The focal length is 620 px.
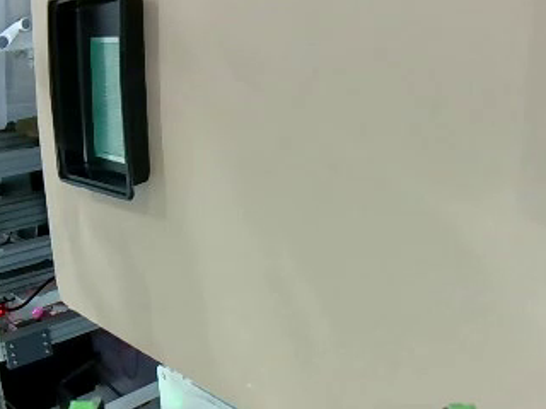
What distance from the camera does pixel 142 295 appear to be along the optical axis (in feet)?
1.930

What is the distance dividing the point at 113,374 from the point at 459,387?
2471 mm

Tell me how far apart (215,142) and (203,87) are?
4.4cm

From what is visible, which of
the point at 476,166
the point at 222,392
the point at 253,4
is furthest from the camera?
the point at 222,392

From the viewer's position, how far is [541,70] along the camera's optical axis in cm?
28.2

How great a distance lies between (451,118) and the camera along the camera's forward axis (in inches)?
12.78

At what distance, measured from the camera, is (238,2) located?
1.381 ft

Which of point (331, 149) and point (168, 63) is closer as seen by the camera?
point (331, 149)

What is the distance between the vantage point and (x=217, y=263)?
49.5 centimetres

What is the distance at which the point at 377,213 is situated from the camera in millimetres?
372

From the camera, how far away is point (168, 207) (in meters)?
0.528

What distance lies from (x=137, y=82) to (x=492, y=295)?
1.094 ft

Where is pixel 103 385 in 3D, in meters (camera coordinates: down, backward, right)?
(0.835, -2.665, -0.788)

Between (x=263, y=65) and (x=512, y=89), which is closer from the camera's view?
(x=512, y=89)

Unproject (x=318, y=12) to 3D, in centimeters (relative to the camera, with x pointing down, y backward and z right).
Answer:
(-12.2, -37.5, 2.9)

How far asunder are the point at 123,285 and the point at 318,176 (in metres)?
0.298

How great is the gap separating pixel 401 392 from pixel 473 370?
0.197ft

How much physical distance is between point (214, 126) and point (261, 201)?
0.071 meters

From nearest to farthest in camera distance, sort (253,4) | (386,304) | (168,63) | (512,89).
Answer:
(512,89), (386,304), (253,4), (168,63)

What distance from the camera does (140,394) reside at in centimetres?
207.5

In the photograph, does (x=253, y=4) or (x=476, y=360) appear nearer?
(x=476, y=360)

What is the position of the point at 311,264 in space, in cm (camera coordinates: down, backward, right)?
(4.2, -42.1, 2.7)

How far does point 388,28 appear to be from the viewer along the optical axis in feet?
1.120
